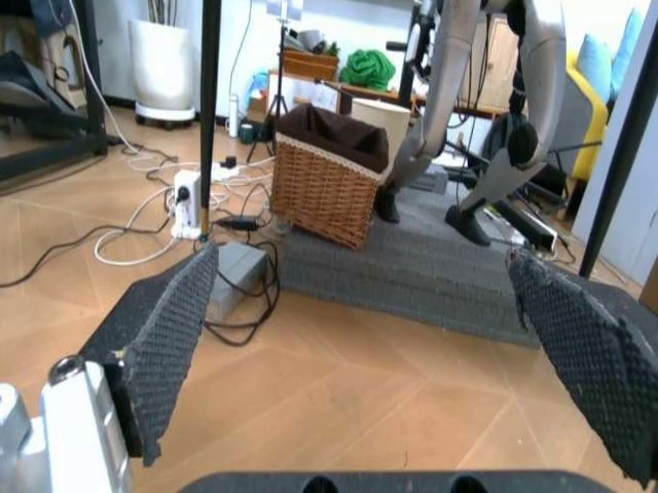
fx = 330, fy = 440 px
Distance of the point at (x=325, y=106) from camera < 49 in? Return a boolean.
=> false
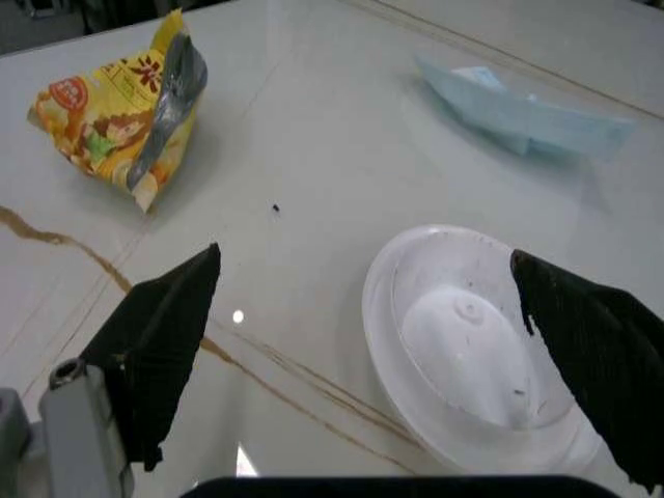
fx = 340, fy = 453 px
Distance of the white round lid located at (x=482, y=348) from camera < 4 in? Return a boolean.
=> false
